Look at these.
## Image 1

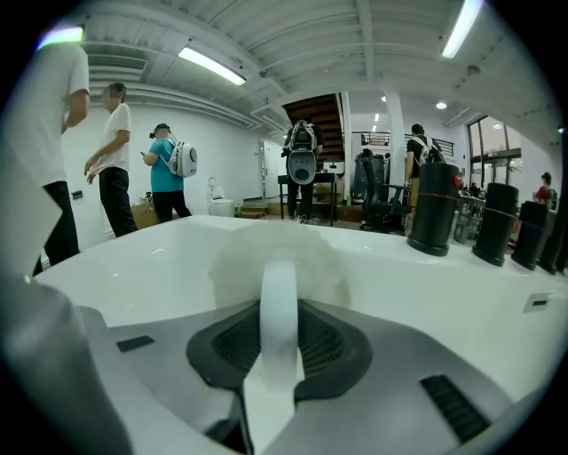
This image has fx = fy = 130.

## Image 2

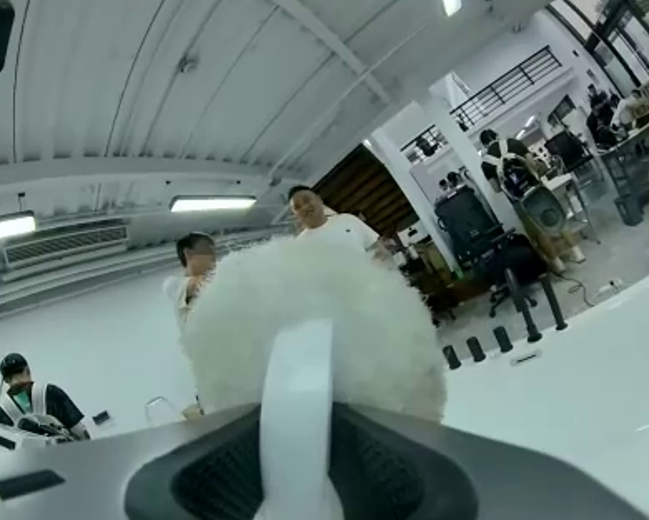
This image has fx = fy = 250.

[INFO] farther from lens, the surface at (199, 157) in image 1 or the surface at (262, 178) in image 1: the surface at (262, 178) in image 1
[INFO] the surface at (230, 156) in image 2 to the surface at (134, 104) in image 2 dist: 127 centimetres
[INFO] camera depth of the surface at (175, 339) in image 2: 281 centimetres
